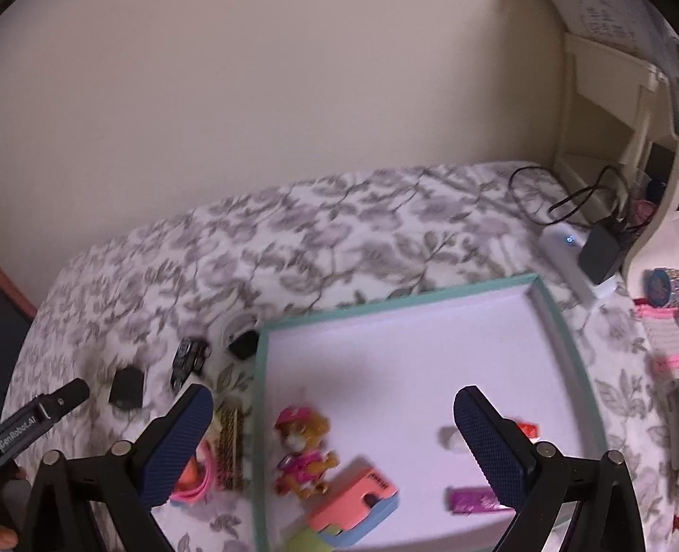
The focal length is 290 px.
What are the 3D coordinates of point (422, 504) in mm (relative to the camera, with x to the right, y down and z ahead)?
(67, 174, 167)

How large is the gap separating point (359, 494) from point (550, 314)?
0.24 metres

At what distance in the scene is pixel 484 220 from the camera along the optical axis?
354mm

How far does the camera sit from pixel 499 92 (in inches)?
15.10

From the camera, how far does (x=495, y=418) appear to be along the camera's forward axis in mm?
74

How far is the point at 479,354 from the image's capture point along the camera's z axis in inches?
9.49

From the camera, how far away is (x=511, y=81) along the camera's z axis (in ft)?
1.19

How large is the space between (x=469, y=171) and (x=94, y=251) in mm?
891

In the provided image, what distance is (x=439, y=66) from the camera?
367 millimetres

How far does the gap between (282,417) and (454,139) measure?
512 mm

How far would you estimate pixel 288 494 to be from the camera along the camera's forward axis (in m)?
0.19

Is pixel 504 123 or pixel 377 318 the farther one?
pixel 504 123

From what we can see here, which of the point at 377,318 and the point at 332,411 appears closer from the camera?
the point at 332,411

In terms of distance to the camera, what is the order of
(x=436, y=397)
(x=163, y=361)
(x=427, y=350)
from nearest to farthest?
(x=436, y=397) → (x=427, y=350) → (x=163, y=361)

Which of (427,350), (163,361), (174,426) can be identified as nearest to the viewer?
(174,426)

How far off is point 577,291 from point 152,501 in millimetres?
384

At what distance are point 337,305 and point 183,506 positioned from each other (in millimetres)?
272

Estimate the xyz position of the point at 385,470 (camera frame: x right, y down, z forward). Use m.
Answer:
(0.038, 0.153, 0.193)

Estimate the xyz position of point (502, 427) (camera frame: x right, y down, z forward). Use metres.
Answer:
(0.050, 0.044, 0.070)

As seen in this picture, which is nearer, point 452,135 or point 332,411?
point 332,411

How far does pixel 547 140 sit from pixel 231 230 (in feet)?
2.07

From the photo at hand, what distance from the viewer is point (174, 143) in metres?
0.45

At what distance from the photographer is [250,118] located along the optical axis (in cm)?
43.5
